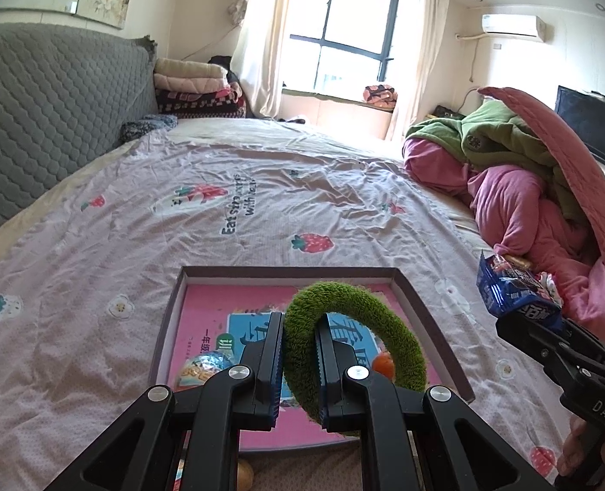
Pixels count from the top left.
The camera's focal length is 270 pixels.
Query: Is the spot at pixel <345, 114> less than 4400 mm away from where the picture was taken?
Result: Yes.
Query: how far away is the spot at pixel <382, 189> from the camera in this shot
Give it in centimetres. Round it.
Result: 69 cm.
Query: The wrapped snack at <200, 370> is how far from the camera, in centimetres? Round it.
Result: 18 cm.
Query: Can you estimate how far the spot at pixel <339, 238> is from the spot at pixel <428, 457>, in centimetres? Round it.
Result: 44 cm.
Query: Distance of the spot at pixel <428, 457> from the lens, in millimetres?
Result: 51 mm.
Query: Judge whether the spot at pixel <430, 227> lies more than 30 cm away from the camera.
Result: Yes.
